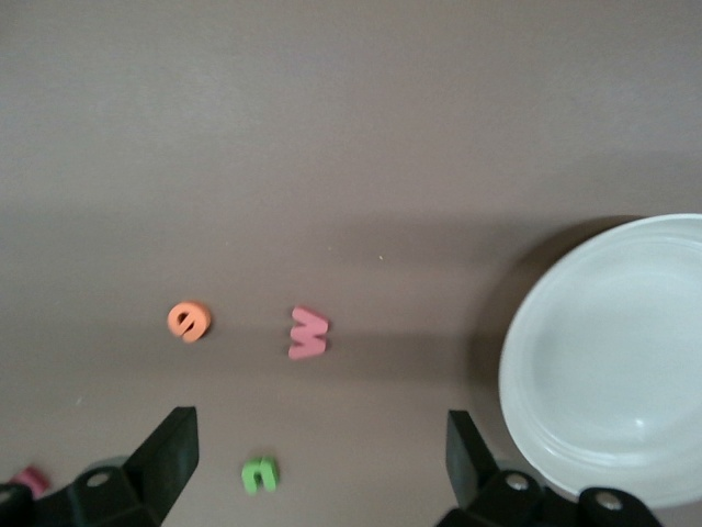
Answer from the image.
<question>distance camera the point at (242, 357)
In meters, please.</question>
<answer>0.29 m</answer>
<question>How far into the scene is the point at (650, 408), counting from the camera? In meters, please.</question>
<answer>0.29 m</answer>
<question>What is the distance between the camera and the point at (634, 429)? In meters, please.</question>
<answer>0.29 m</answer>
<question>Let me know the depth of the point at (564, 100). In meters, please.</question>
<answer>0.25 m</answer>
